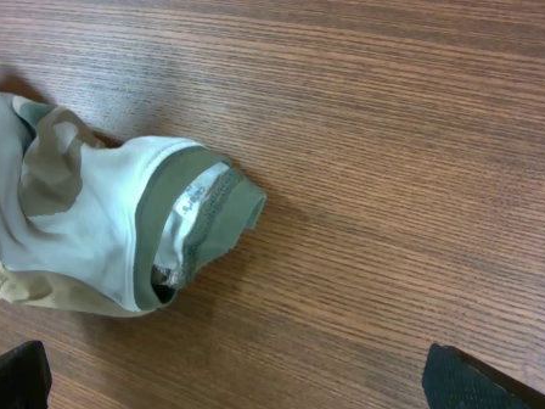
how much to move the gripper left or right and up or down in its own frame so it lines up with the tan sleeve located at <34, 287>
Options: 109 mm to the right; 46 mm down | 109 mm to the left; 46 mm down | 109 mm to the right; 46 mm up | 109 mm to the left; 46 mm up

109 mm to the left; 46 mm down

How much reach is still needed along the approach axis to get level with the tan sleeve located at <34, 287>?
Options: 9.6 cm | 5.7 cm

9.6 cm

